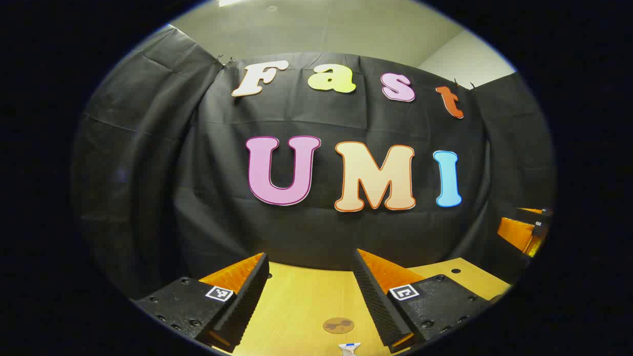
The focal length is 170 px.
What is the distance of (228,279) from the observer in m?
0.080

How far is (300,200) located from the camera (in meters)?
0.614

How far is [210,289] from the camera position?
0.057 metres

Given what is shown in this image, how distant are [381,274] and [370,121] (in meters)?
0.700

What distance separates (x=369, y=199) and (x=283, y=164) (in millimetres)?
372

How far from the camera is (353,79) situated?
2.286 feet

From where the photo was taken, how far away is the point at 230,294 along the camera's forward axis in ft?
0.192

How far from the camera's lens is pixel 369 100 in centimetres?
68.1

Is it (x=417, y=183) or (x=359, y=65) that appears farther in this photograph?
(x=359, y=65)

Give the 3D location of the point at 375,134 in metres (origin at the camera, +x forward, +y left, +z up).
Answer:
(0.646, -0.249, 0.211)

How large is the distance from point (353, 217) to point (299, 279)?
35.5 cm

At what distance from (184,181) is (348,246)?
0.814 m

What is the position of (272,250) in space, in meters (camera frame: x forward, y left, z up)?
(0.620, 0.186, -0.350)

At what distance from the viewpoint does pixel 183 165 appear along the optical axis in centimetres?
60.2

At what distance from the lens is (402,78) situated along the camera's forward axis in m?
0.684

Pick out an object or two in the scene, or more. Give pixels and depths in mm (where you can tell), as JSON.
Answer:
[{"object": "round brown coaster", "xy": [338, 325]}, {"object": "wooden desktop", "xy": [301, 301], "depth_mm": 380}, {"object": "black cloth wall", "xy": [137, 173]}]

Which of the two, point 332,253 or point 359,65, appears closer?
point 332,253
